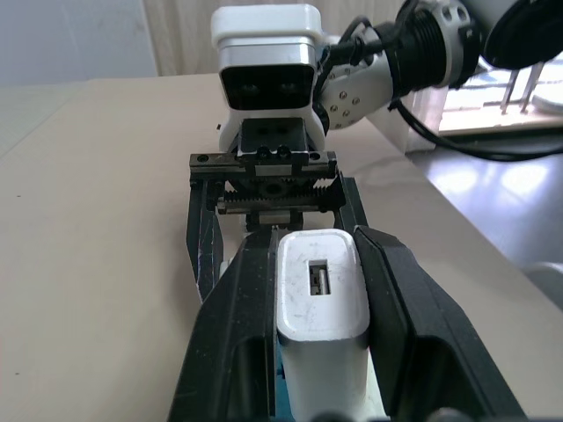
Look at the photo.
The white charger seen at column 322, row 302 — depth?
7.9 cm
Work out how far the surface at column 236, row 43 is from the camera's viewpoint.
13.9 cm
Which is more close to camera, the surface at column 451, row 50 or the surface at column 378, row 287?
the surface at column 378, row 287
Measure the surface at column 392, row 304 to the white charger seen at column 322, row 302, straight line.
1.8 cm
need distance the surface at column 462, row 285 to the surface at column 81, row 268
22.8 cm
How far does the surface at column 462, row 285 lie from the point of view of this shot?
19.6 cm
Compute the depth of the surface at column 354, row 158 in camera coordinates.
33.2 cm
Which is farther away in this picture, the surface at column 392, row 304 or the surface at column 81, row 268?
the surface at column 81, row 268
